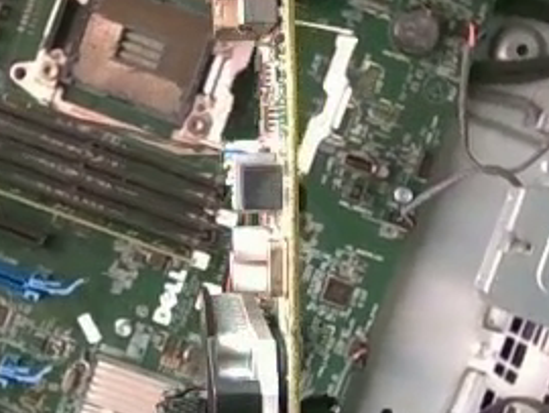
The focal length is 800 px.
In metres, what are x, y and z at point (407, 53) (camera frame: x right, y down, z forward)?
(0.060, -0.069, 0.368)

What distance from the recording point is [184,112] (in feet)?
1.171

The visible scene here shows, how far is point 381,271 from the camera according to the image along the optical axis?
375mm

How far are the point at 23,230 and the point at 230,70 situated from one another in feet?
0.380

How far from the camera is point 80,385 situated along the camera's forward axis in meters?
0.361

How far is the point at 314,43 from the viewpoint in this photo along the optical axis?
36.5 cm

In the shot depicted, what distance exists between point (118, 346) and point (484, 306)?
17.6 centimetres

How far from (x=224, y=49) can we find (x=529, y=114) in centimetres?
15.2

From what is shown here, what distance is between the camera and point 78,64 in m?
0.351

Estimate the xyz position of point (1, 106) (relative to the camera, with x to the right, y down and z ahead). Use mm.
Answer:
(-122, -45, 347)

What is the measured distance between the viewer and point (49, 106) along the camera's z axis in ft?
1.156

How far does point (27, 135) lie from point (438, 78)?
188mm

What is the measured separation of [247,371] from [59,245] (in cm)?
24.1

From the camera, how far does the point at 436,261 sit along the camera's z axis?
39.3cm

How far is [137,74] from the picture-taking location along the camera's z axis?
0.355 meters

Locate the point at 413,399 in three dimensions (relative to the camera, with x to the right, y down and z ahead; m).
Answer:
(0.066, 0.093, 0.396)

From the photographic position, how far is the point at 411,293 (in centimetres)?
39.3
